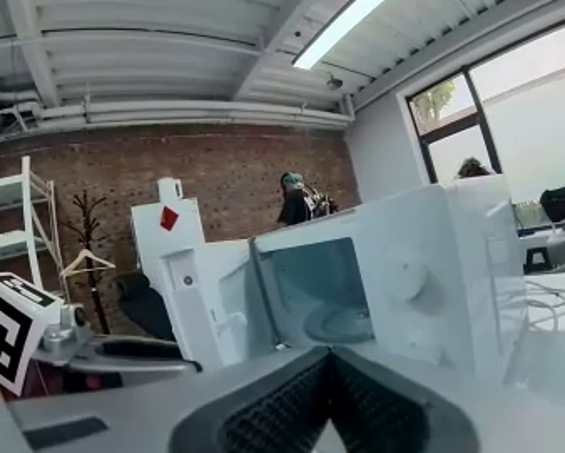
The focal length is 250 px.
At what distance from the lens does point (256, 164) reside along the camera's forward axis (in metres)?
2.908

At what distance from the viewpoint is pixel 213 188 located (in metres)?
2.643

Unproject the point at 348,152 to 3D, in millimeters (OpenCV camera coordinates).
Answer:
(959, -1102, 3577)

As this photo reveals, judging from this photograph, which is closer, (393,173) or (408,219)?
(408,219)

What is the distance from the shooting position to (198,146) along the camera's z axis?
2.638 m

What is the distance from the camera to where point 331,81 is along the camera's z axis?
2.297m

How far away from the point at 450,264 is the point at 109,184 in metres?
2.717

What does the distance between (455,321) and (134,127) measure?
2.949 meters

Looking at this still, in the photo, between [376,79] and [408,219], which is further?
[376,79]

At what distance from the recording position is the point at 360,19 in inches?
57.74

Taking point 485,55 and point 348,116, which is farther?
point 348,116

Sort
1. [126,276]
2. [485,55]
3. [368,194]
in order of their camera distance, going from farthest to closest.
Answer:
[368,194] > [485,55] > [126,276]

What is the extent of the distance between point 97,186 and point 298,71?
91.60 inches

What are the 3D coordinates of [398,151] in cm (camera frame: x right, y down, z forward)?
(144.6, -96.7, 289.6)

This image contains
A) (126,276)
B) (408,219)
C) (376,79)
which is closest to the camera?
(408,219)

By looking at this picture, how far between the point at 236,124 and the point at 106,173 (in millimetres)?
1470

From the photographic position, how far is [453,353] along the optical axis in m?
0.165

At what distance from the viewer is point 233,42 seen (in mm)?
1946

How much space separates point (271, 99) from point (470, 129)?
2419mm

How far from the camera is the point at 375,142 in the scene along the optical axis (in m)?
3.169

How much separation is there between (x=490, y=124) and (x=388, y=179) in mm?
1430

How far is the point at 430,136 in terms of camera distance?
8.836 ft

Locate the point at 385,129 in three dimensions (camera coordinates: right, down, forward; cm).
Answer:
(131.4, -128.7, 299.9)
